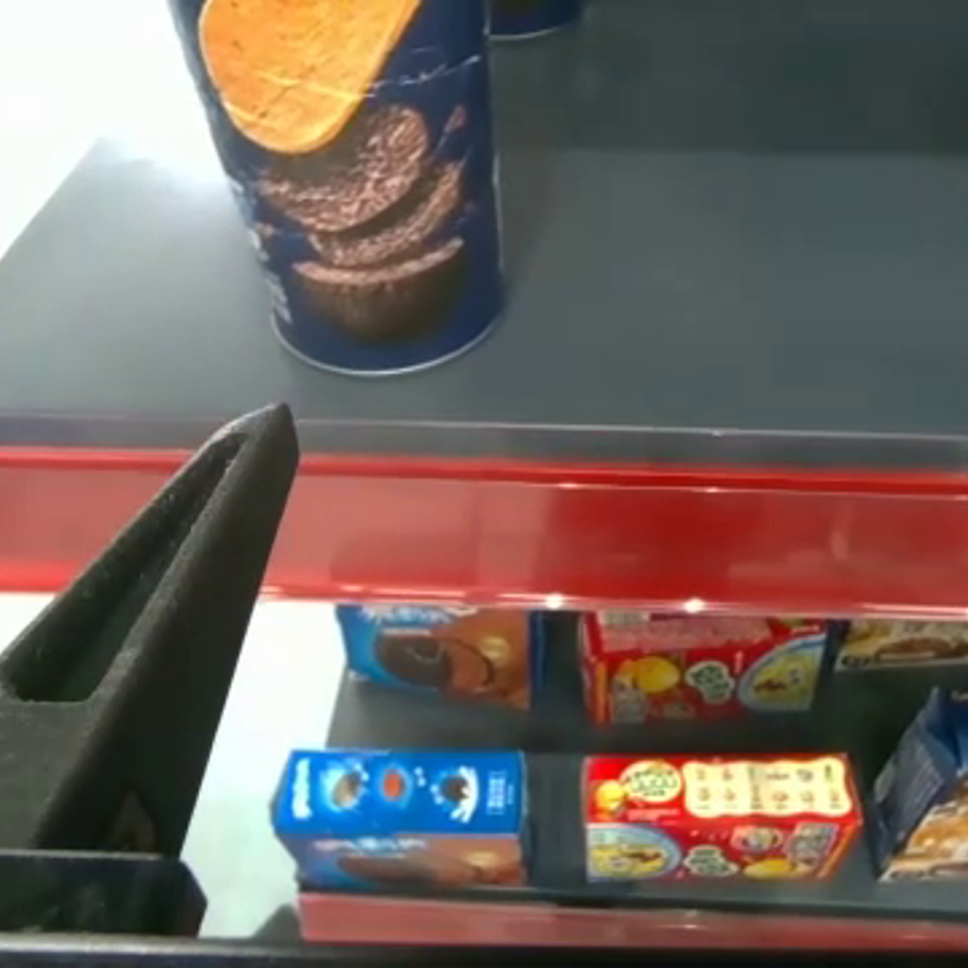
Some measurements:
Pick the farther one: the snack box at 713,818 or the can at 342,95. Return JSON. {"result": "snack box"}
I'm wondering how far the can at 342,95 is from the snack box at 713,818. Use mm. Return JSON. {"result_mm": 400}
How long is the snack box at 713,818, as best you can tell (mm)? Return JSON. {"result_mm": 144}
